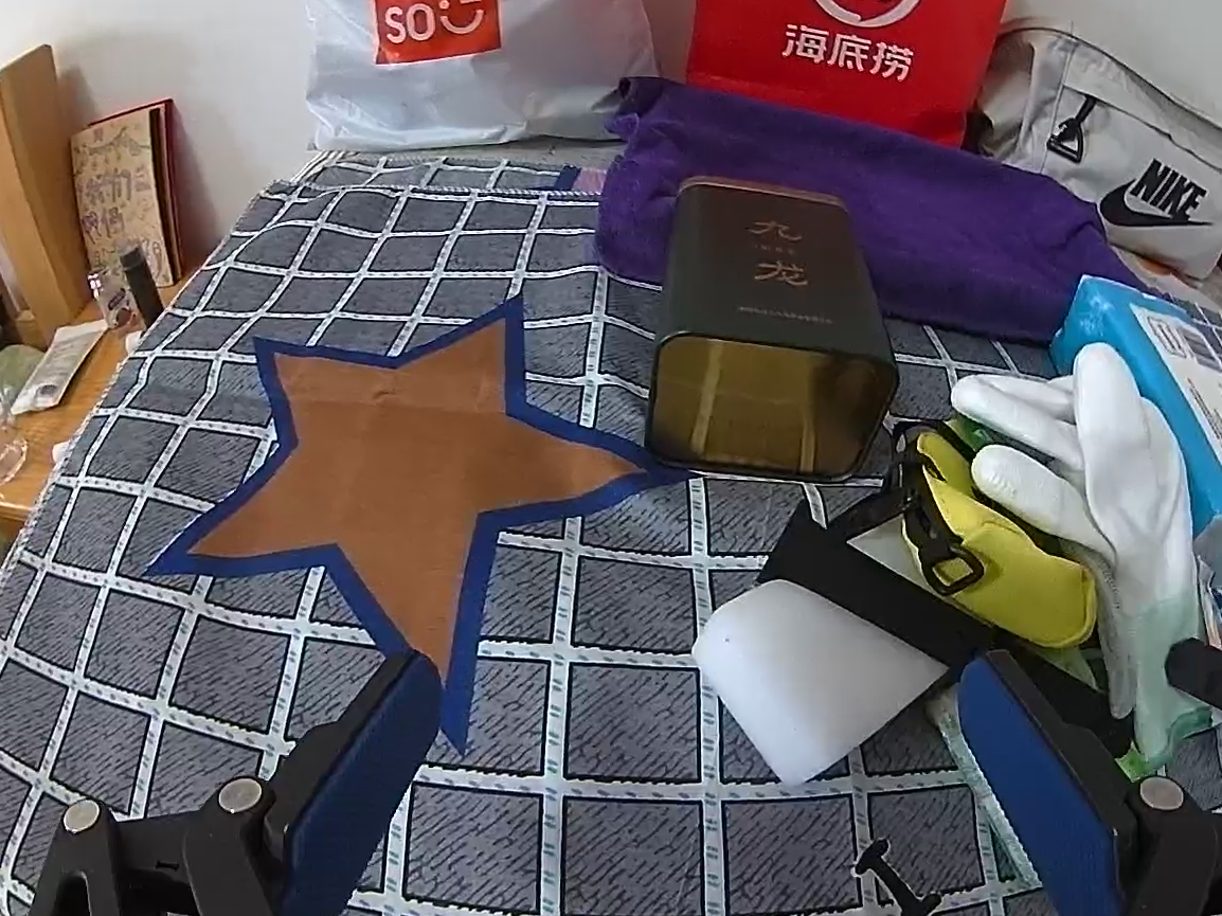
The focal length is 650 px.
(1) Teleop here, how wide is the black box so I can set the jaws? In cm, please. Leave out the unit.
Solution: 7.3
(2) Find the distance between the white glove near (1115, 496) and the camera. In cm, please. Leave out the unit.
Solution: 17.3
